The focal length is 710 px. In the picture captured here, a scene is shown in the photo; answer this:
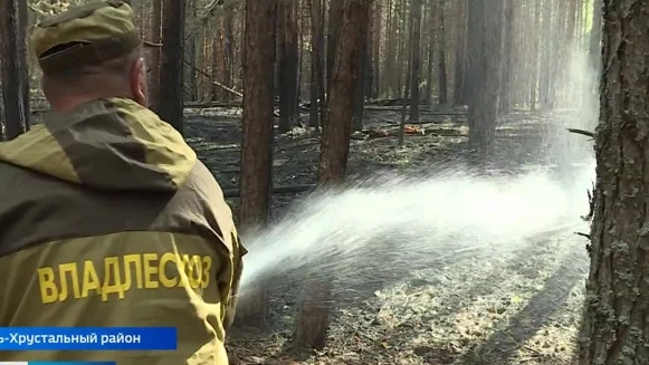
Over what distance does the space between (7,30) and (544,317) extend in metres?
10.9

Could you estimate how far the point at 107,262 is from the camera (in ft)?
5.37

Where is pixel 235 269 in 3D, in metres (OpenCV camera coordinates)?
(-0.26, 0.25, 2.05)

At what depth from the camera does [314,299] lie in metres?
6.44

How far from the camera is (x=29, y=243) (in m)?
1.58

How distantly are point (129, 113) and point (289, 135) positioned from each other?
618 inches

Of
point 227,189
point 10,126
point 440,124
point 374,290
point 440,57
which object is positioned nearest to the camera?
point 374,290

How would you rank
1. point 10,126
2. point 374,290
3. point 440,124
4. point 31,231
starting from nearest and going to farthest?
point 31,231
point 374,290
point 10,126
point 440,124

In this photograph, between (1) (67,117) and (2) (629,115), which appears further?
(2) (629,115)

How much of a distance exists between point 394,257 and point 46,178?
6.95 m

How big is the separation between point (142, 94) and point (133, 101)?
0.05m

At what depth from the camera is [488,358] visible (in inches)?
247

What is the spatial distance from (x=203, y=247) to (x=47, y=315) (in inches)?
15.7

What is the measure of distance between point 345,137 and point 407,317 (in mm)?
2074

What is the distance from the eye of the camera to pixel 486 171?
12.4m

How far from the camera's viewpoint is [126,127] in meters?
1.70

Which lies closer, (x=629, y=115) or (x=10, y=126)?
(x=629, y=115)

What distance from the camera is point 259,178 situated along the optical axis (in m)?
6.60

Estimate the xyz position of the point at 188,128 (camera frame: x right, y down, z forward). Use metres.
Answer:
(-3.44, -1.35, 17.81)

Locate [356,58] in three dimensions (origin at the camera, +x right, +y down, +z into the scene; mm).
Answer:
(273, -1047, 6007)

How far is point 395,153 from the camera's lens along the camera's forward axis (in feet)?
46.3

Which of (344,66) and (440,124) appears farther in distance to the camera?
(440,124)

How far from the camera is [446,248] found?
29.4 feet
